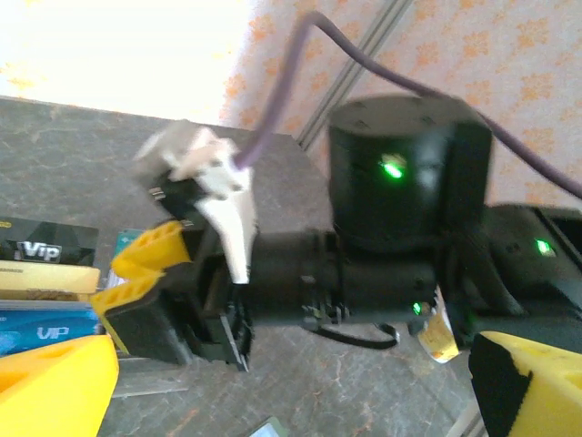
Out of pixel <115, 198> and pixel <419, 118>, the one further from the camera is pixel <115, 198>.
Looking through the camera, pixel <198, 106> is about 73.3 centimeters away.
In the depth comparison of pixel <481, 148> and pixel <358, 290>, the closer one is pixel <481, 148>.
Measured from the camera, pixel <190, 329> is 19.6 centimeters away.
Along the camera's viewing axis, pixel <175, 108> is 70.4 centimeters out.
